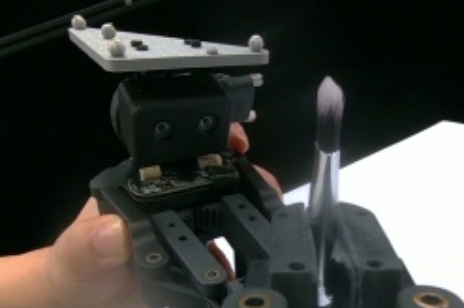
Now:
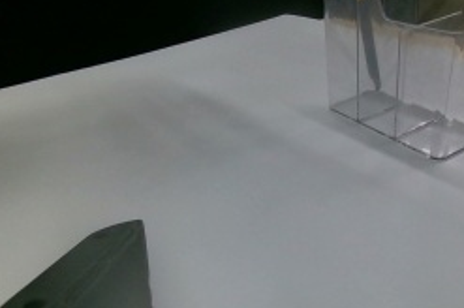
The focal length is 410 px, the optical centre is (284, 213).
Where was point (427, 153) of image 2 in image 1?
out of view
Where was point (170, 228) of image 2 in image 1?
out of view
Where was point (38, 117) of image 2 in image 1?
hidden
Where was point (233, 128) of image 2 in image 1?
out of view
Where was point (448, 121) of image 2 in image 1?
out of view
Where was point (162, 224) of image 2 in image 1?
out of view
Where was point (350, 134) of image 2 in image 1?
out of view
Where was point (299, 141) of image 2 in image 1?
out of view
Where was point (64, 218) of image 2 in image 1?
out of view
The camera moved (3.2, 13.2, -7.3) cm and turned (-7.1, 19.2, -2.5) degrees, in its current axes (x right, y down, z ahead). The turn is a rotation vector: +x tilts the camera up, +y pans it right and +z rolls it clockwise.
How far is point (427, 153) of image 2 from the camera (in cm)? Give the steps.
Same point in image 1: out of view, so can't triangulate
Depth by eye ≈ 28.5 cm
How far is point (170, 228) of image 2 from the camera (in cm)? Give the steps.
Same point in image 1: out of view, so can't triangulate
Depth by eye ≈ 25.3 cm
